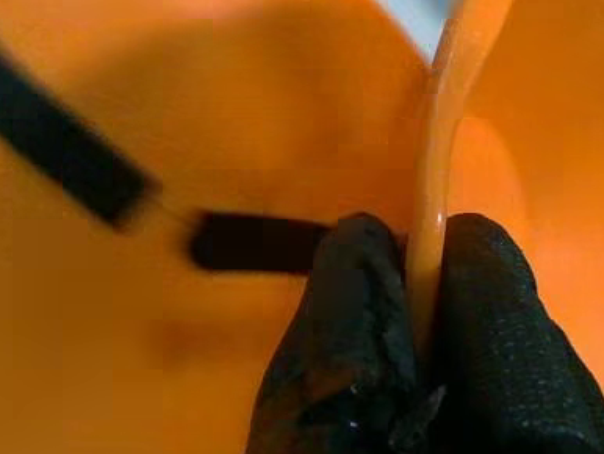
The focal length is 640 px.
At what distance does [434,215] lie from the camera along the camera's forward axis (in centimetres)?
7.9

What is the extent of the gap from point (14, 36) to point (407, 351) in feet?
0.380

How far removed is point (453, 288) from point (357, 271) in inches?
0.45

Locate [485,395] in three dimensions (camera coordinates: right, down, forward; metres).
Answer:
(0.018, 0.016, 0.062)

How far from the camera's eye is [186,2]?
15.5 cm

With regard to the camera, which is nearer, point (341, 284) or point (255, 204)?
point (341, 284)

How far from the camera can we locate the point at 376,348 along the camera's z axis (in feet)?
0.208

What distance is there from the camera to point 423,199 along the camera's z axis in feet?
0.264

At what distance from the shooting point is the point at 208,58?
6.27 inches

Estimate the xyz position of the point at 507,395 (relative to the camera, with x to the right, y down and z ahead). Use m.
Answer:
(0.020, 0.016, 0.060)

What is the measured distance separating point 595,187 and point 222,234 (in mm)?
108

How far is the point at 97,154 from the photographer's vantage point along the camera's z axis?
0.149m

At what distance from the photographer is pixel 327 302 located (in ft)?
0.229

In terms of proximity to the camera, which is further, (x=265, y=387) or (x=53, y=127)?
(x=53, y=127)

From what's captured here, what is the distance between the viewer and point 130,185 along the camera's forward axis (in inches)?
6.00

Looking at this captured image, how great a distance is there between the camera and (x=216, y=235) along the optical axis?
0.531ft

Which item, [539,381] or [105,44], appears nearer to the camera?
[539,381]

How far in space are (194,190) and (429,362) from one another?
0.318 ft

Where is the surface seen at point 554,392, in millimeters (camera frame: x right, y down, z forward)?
(24, 16, 59)

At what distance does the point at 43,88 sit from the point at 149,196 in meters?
0.033
